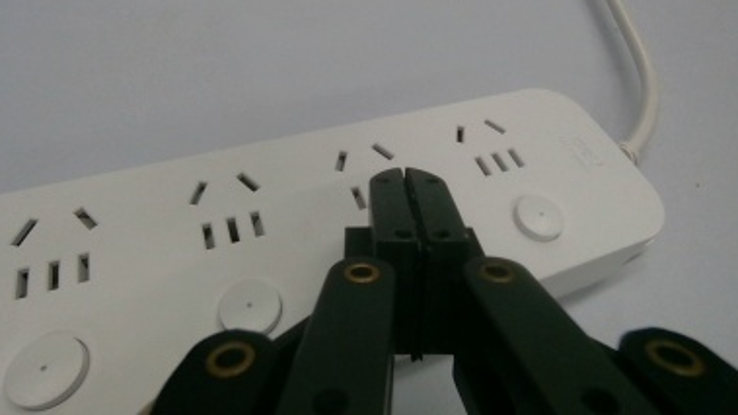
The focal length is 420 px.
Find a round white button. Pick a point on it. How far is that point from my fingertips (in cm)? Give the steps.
Where the fingertips would meet: at (396, 209), depth ≈ 11.4 cm
Round white button: at (540, 217), depth ≈ 12.3 cm
Forward = object depth - fingertip depth = 12.3 - 11.4 = 0.9 cm
Right of the fingertips ≈ 4.3 cm
Down from the fingertips ≈ 0.3 cm
Straight-line distance = √(forward² + right² + down²) = √(0.9² + 4.3² + 0.3²) = 4.4 cm
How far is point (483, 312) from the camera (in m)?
0.064
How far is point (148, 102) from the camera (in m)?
0.176
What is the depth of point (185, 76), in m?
0.186
